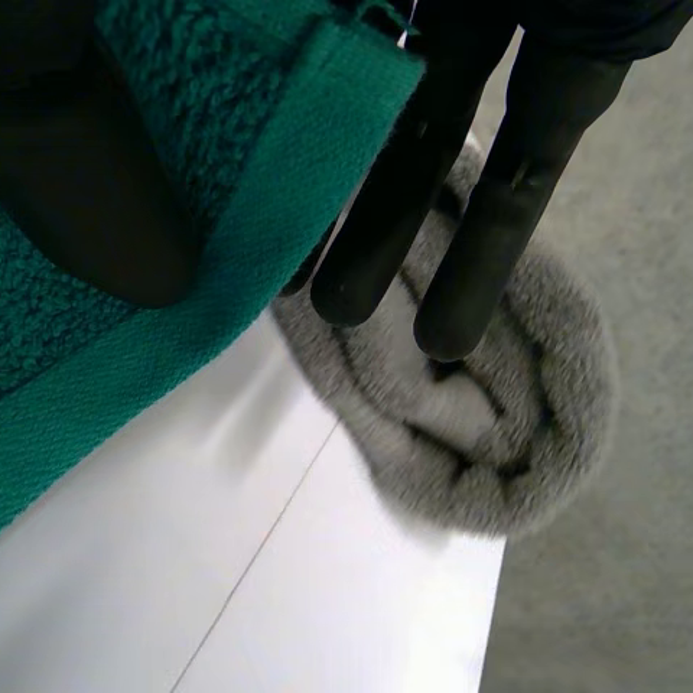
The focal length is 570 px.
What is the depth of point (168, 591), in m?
0.16
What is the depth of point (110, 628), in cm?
14.1
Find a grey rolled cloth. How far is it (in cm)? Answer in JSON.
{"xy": [495, 417], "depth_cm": 23.3}
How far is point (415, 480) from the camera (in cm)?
22.8
